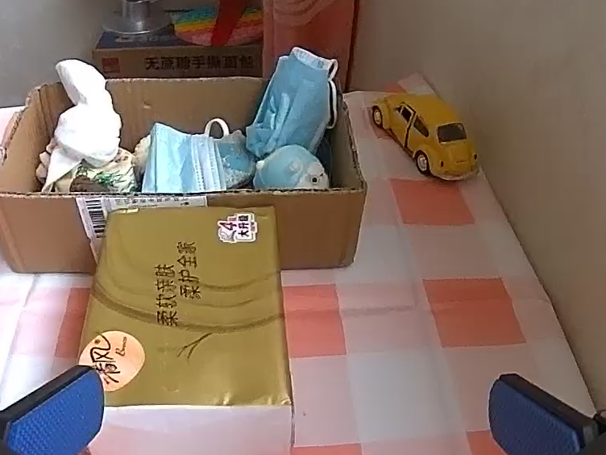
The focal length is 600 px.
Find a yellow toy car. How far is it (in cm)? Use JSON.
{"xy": [429, 135], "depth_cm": 45.9}
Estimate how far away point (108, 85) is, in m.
0.42
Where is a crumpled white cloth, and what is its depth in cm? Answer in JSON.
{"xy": [86, 127], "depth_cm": 36.9}
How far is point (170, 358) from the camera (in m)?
0.25
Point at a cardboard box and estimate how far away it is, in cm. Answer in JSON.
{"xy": [319, 231], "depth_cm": 35.8}
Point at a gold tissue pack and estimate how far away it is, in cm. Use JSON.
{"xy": [187, 313], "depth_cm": 26.8}
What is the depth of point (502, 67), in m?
0.43
